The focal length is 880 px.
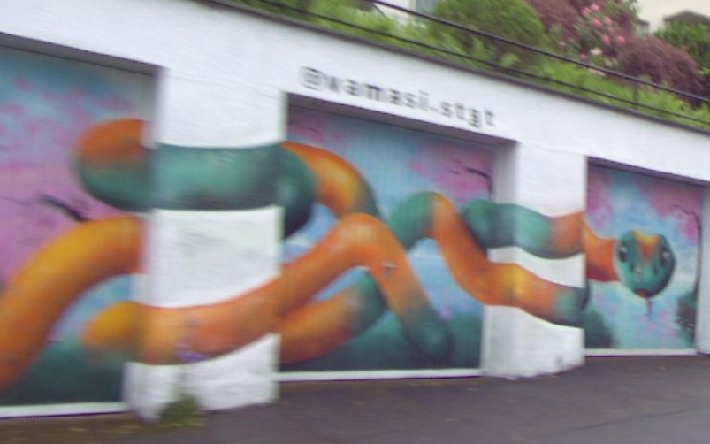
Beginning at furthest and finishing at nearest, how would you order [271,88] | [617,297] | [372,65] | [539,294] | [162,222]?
[617,297]
[539,294]
[372,65]
[271,88]
[162,222]

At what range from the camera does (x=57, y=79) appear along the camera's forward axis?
21.4 ft

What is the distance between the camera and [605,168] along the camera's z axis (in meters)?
9.11

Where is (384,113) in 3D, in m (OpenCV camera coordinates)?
(0.26, -0.89, 7.62)

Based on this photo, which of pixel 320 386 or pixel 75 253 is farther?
pixel 320 386

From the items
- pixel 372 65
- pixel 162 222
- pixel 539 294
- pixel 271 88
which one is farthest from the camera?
pixel 539 294

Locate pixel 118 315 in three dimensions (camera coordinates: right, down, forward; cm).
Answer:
(-163, 65, 669)

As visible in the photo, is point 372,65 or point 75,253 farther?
point 372,65

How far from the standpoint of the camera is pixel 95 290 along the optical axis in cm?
660

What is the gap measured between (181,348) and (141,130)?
1575 mm

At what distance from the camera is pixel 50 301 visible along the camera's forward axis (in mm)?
6434

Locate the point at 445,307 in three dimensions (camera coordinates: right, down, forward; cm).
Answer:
(84, 76, 811)

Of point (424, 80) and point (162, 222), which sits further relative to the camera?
point (424, 80)

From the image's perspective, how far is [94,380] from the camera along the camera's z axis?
21.6 ft

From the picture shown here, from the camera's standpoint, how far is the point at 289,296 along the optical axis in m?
7.29

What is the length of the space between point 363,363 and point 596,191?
10.5 ft

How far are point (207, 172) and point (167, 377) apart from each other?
1.41m

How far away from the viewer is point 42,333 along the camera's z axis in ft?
21.1

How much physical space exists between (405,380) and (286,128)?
2.27 meters

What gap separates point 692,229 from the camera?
9872 millimetres

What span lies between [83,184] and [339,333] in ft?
7.42

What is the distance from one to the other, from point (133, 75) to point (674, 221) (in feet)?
19.8

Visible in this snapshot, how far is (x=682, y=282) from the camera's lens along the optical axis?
9774mm
